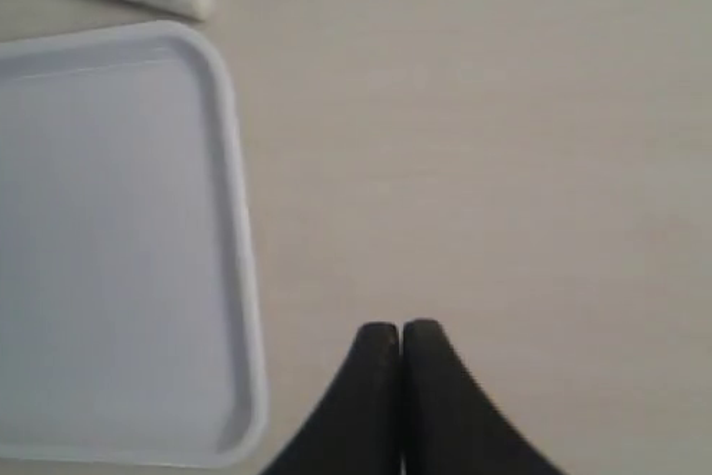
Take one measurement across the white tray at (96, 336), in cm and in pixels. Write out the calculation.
Actual size: about 19.9 cm
Edges: (99, 30), (99, 459)
Apparent size = 459 - 30 = 429 px
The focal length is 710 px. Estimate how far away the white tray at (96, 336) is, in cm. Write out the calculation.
Depth = focal length * actual size / apparent size = 710 * 19.9 / 429 = 32.9 cm
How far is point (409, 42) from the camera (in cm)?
28.9
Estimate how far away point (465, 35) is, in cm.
28.3
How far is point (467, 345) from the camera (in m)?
0.288
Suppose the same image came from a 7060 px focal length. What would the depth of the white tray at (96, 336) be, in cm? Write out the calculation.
Depth = focal length * actual size / apparent size = 7060 * 19.9 / 429 = 327.5 cm
